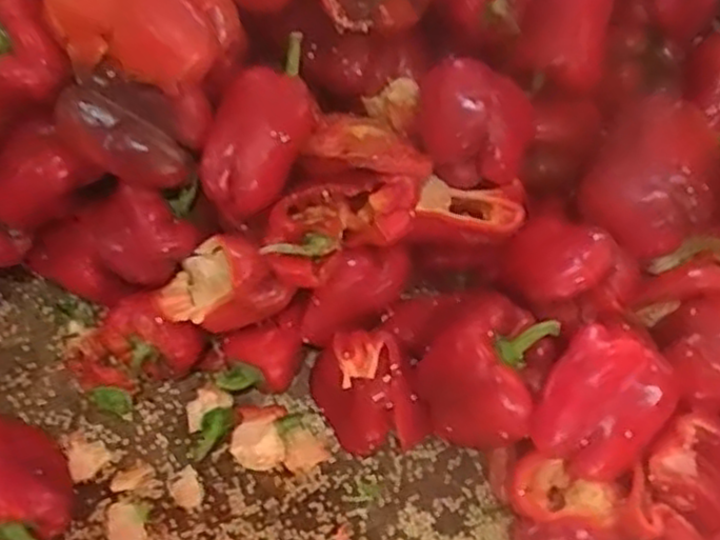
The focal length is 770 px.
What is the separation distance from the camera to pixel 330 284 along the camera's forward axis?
0.646 m

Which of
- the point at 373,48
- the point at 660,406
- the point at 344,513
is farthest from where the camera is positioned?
the point at 373,48

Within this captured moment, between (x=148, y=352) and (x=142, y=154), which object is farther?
(x=148, y=352)

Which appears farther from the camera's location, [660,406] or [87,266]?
[87,266]

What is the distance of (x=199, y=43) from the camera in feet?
1.966

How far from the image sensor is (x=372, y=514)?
2.096 feet

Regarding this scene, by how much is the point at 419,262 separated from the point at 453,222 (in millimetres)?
63

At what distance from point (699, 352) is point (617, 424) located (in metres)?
0.087

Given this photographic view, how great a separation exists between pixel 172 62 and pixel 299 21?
0.135 metres

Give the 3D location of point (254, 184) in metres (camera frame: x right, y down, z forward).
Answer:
(-0.079, -0.063, 0.596)

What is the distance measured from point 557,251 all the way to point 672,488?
20.3cm

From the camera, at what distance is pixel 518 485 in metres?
0.583

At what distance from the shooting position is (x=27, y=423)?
69.1 cm

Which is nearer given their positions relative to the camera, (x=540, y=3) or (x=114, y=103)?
(x=114, y=103)

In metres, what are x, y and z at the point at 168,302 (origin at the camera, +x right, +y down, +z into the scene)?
(-0.158, 0.029, 0.649)

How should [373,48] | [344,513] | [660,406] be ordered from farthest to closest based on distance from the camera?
[373,48], [344,513], [660,406]

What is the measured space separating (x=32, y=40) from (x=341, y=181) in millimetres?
250

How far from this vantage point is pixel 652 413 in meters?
0.568

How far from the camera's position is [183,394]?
0.703m

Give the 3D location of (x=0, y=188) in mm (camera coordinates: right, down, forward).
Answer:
(-303, -66, 676)

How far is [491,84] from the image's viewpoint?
64.8 centimetres

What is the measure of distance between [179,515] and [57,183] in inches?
11.60

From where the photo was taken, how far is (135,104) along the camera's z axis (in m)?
0.605
